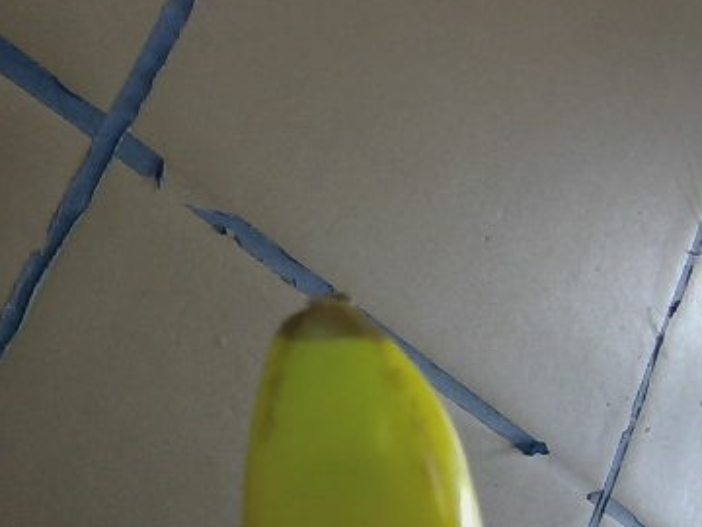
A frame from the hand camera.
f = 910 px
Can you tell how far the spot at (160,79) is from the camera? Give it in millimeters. Around 325 millimeters
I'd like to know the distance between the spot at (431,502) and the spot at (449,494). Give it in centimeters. Around 0.4 centimeters
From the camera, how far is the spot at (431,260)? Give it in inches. Around 17.1 inches
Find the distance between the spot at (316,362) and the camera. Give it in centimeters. Around 14.9 centimeters
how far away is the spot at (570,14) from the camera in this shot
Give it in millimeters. Around 493 millimeters
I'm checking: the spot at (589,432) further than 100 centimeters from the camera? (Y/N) N
